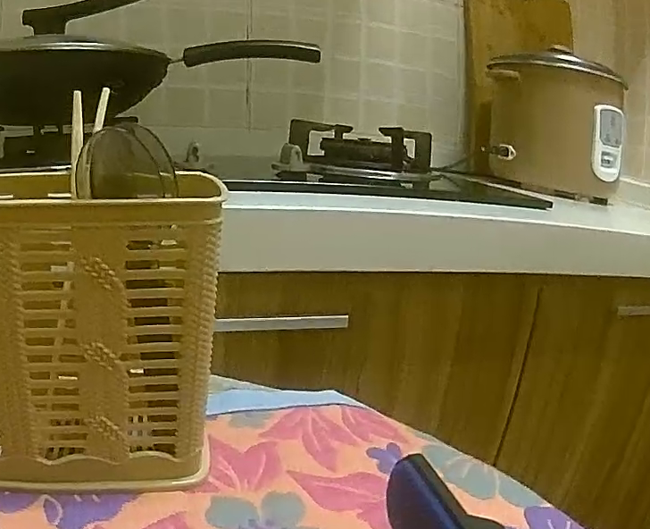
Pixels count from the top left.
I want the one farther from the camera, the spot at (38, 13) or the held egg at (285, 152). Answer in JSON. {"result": null}
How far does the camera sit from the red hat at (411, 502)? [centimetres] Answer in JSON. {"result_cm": null}
